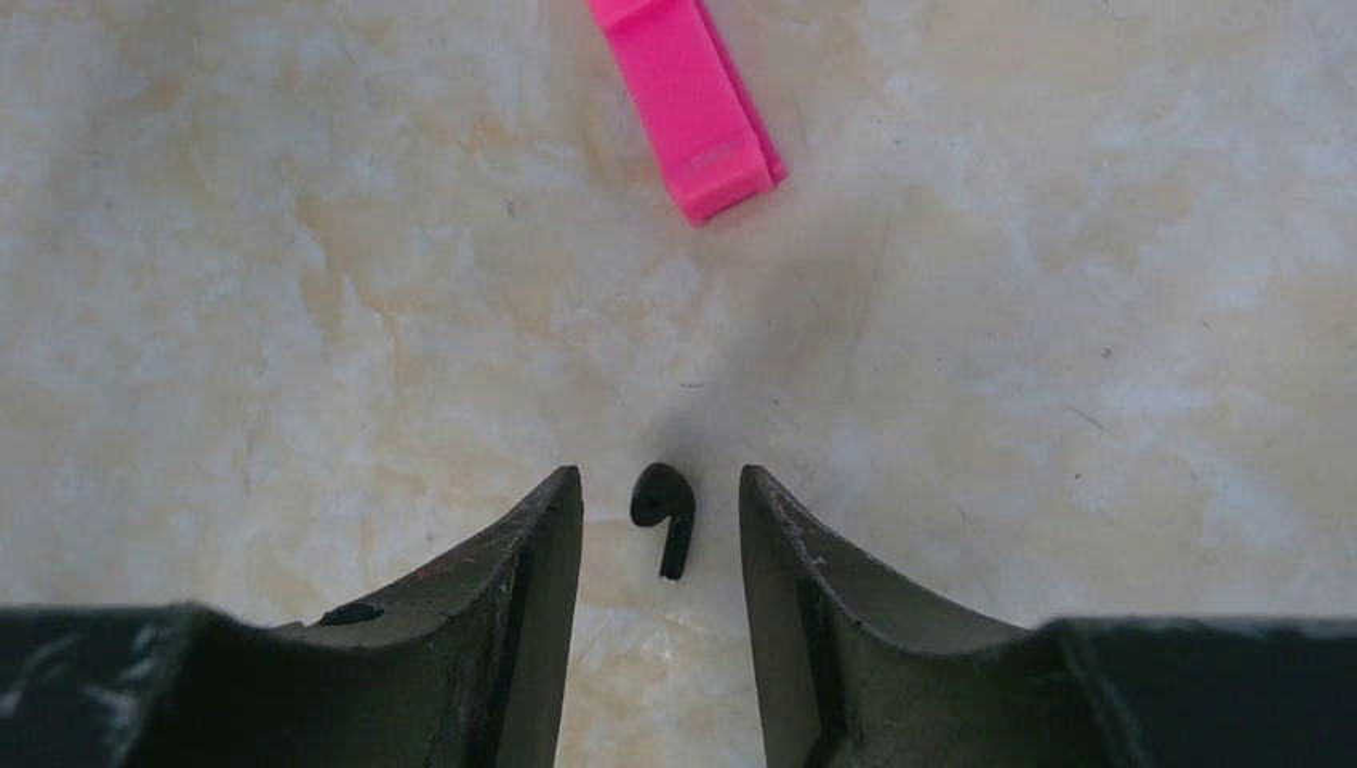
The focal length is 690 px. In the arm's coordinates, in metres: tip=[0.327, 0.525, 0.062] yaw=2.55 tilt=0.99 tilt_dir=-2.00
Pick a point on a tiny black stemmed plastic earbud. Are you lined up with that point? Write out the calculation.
Tiny black stemmed plastic earbud: pixel (661, 495)
Where the gripper would land, going straight down: (696, 479)
Offset right in the picture ≈ -0.008 m
Offset up in the picture ≈ -0.004 m
Picture right, in the arm's axes = (cos(yaw), sin(yaw)) = (cos(2.55), sin(2.55)) = (-0.830, 0.558)
Picture up, in the arm's axes = (-sin(yaw), cos(yaw)) = (-0.558, -0.830)
Move = offset right × picture right + offset up × picture up = -0.008 × (-0.830, 0.558) + (-0.004) × (-0.558, -0.830) = (0.009, -0.001) m
Target = tip + move = (0.327, 0.525) + (0.009, -0.001) = (0.336, 0.524) m
Distance to move = √(0.009² + (-0.001)²) = 0.009 m
Lined up (within 0.02 m)? 0.009 < 0.02, so yes
